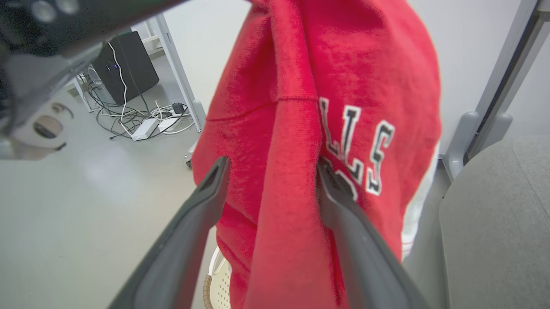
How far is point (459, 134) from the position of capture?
611 millimetres

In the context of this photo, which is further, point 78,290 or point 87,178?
point 87,178

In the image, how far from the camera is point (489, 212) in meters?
0.302

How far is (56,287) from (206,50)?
88.0 cm

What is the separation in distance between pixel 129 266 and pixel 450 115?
1040mm

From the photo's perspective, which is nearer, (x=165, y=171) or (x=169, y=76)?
(x=165, y=171)

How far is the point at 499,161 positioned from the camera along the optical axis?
0.332 meters

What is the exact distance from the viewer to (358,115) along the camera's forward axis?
8.9 cm

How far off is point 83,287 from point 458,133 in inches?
46.87

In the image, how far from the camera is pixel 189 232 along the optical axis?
6.7 cm

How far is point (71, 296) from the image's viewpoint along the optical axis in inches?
21.61

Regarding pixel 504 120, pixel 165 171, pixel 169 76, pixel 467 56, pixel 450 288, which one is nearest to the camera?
pixel 450 288

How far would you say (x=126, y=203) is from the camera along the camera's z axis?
809 mm

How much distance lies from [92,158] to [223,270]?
3.664ft

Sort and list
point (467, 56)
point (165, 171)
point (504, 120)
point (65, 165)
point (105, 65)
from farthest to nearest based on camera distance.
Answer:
point (105, 65) → point (65, 165) → point (165, 171) → point (504, 120) → point (467, 56)

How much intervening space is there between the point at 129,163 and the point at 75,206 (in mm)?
275

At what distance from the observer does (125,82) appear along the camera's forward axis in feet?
5.551

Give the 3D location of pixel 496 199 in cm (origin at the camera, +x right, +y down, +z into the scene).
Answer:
(33.7, 7.0, 29.8)

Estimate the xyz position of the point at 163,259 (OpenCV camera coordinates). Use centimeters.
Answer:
(-3.1, 3.0, 5.7)

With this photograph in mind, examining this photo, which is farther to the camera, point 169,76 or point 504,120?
point 169,76

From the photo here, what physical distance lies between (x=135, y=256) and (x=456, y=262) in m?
0.804

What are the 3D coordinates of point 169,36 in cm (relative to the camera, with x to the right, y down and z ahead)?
(-37.7, -42.5, 74.8)

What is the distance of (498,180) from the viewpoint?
0.312 m
